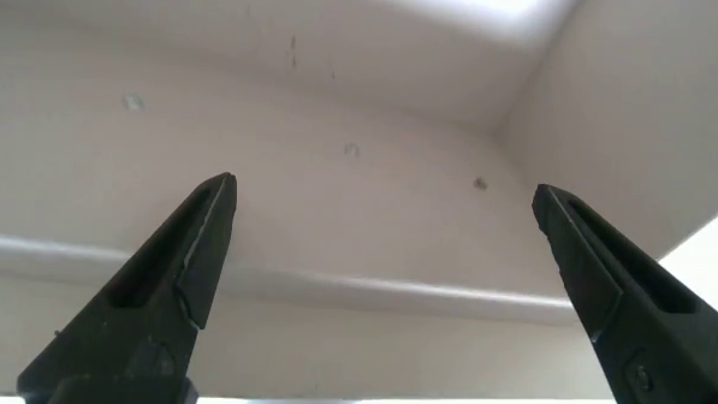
The actual distance between the spot at <242, 30> and the spot at <225, 52> is close to 16 mm.
A straight line from the spot at <408, 11> to the spot at <500, 61> would be 67 mm long.
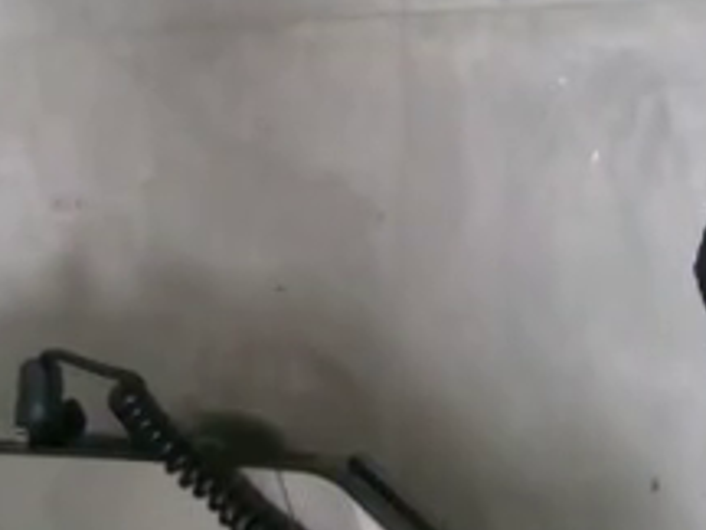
The actual distance between the spot at <586, 364> and the spot at <423, 11> is close to 264 mm.
A straight line from the spot at <361, 207> to the spot at <469, 325> would be 110 mm long.
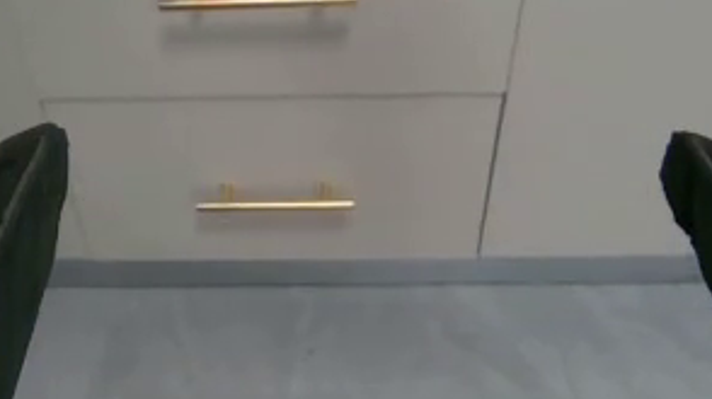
The actual distance between the spot at <502, 151> and the spot at <332, 102> is close to 167 mm.
A straight line from the spot at <369, 337> to the spot at <391, 47> would be 310 mm long.
